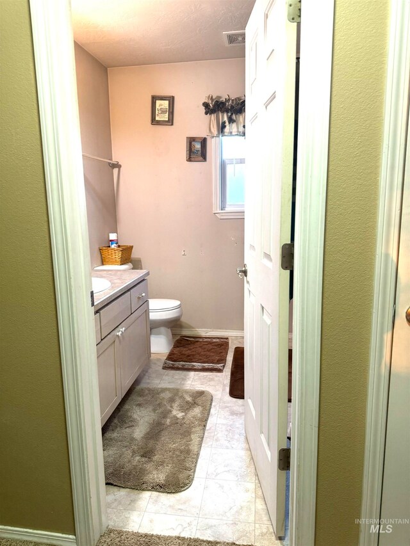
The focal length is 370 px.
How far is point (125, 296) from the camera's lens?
2299 mm

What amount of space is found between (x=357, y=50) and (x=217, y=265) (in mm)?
2635

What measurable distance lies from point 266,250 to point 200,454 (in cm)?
120

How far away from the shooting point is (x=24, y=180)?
1223 millimetres

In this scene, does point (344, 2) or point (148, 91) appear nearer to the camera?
point (344, 2)

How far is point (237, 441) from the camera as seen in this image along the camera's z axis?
2.06 meters

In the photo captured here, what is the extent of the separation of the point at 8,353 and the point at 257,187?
120 cm

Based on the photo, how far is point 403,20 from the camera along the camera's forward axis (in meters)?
0.96

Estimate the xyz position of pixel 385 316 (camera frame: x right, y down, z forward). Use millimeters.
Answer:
(533, 128, 1089)

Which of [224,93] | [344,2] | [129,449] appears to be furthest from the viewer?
[224,93]

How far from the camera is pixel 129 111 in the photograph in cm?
343

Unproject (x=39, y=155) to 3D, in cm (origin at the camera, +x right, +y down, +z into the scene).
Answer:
(-54, -38, 119)

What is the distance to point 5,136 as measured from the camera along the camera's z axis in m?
1.21

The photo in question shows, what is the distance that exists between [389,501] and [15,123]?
1.69 m

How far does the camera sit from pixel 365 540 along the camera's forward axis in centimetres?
124

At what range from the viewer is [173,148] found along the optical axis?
344 centimetres

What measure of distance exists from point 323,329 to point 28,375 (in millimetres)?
1051

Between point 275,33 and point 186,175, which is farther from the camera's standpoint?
point 186,175

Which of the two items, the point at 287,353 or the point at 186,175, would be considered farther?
the point at 186,175

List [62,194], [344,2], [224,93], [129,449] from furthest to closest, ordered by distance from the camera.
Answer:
[224,93] → [129,449] → [62,194] → [344,2]

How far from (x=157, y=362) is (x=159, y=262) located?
3.32 feet

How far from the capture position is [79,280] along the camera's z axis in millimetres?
1273

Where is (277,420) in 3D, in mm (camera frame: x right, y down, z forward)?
(270, 553, 1386)
